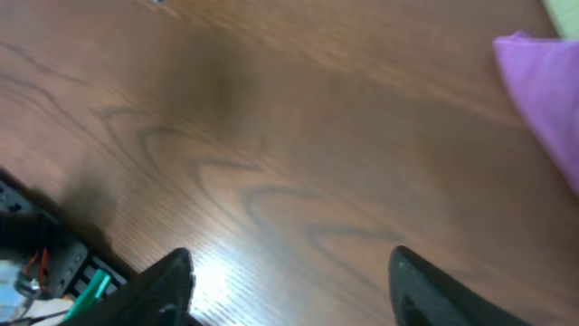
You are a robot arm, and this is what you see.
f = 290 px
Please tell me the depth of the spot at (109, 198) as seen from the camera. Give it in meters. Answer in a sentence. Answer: In this image, the depth of the spot at (109, 198) is roughly 0.441 meters.
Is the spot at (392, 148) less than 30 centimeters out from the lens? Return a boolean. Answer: False
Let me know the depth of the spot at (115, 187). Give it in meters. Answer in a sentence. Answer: The distance between the lens and the spot at (115, 187) is 0.444 meters.
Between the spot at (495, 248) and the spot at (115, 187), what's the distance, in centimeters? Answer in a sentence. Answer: The distance separating the spot at (495, 248) and the spot at (115, 187) is roughly 50.7 centimeters.
